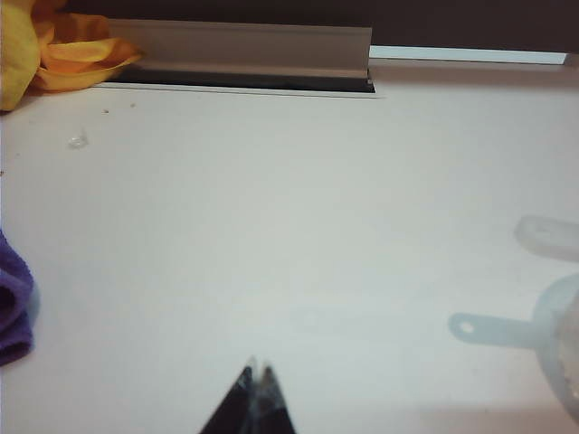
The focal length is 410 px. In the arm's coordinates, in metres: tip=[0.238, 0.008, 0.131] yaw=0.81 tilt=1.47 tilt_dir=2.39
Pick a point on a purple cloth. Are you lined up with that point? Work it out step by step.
Purple cloth: pixel (16, 282)
Where the gripper would land, going straight down: below the image
Gap right in the image ~ -0.148 m
Gap up in the image ~ 0.109 m
Image right, in the arm's axes = (cos(yaw), sin(yaw)) = (cos(0.81), sin(0.81)) = (0.689, 0.724)
Image up, in the arm's axes = (-sin(yaw), cos(yaw)) = (-0.724, 0.689)
Move = gap right * image right + gap up * image up = -0.148 * (0.689, 0.724) + 0.109 * (-0.724, 0.689) = (-0.181, -0.032) m
New position = tip + move = (0.238, 0.008) + (-0.181, -0.032) = (0.057, -0.024) m
Distance to move = sqrt((-0.181)**2 + (-0.032)**2) = 0.184 m
Lined up (within 0.02 m)? 0.184 >= 0.02, so no
